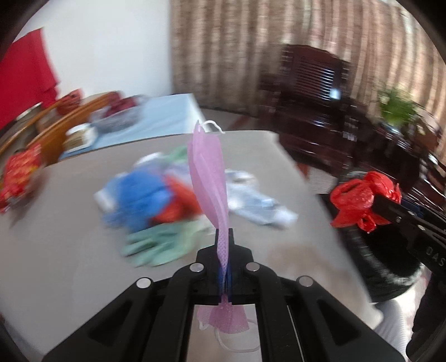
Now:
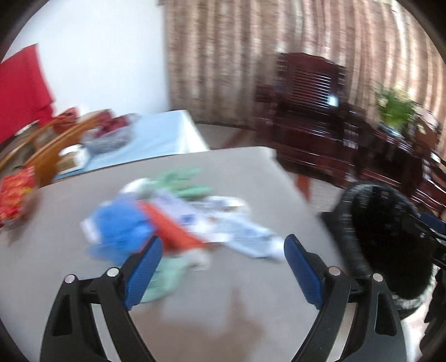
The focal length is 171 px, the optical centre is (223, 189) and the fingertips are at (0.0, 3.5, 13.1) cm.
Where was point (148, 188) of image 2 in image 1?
[163, 161]
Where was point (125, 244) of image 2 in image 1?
[145, 208]
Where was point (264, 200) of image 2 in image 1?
[269, 176]
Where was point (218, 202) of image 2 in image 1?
[229, 174]
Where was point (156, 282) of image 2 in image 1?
[173, 243]
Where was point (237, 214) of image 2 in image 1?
[246, 185]
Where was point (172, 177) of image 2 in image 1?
[185, 152]
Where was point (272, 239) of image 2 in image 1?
[277, 208]
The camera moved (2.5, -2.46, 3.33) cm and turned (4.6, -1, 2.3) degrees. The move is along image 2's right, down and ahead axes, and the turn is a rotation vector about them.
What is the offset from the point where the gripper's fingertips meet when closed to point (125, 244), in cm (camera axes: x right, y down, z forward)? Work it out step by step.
Same point in image 1: (145, 208)
Lens distortion: too large to triangulate
Depth by eye ≈ 19.9 cm
Right of the camera ≈ -13.6 cm
Down from the camera ≈ 7.7 cm
From the fingertips = (right, down, depth) - fingertips = (-13.6, 7.7, 19.9) - (0.0, 3.5, 13.1) = (-13.6, 4.2, 6.8) cm
Would the fingertips close on that exact spot? no
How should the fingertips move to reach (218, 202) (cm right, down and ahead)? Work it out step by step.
Same point in image 1: (229, 174)
Lens distortion: small
Without the rotation = (229, 174) rotated by (-4.6, 1, -2.3) degrees = (232, 187)
Disparity in y = 187 - 202 = -15 px
Pixels from centre = 187 - 189 = -2 px
Depth = (focal length · move down - pixels from centre · move ahead) / disparity = (171 · (-2.46) - (-2) · 3.33) / (-15) = (-420.66 - (-6.66)) / (-15) = -414 / (-15) = 27.6 cm
Right of the camera = (x - centre x) · depth / focal length = (218 - 223) · 27.6 / 171 = -0.8 cm
Down from the camera = (y - centre y) · depth / focal length = (202 - 189) · 27.6 / 171 = 2.1 cm
From the fingertips = (right, down, depth) - fingertips = (-0.8, 2.1, 27.6) - (0.0, 3.5, 13.1) = (-0.8, -1.4, 14.5) cm
Would the fingertips close on that exact spot? no
